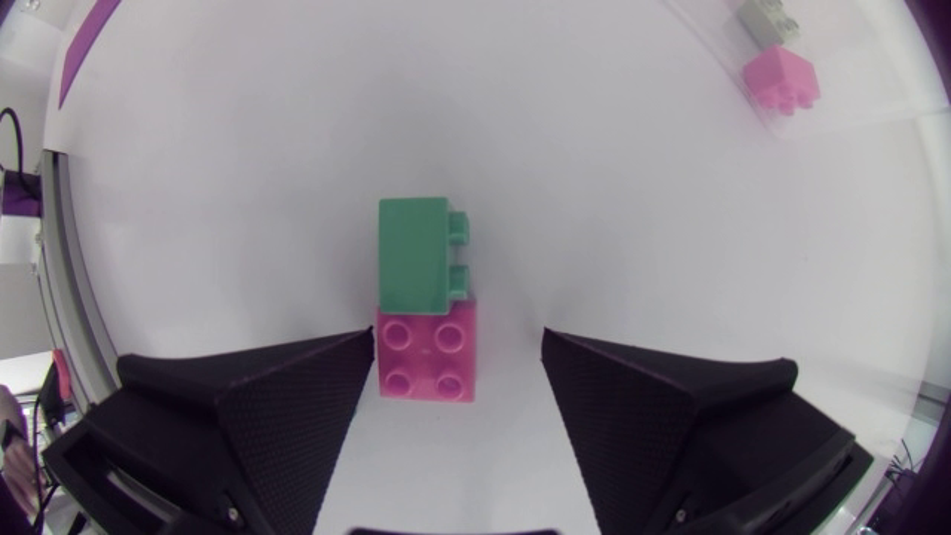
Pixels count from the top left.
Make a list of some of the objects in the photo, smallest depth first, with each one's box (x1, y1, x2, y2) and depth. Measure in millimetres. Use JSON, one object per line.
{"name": "green toy block", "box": [379, 198, 470, 315], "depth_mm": 90}
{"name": "pink toy block", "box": [377, 300, 476, 403], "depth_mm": 100}

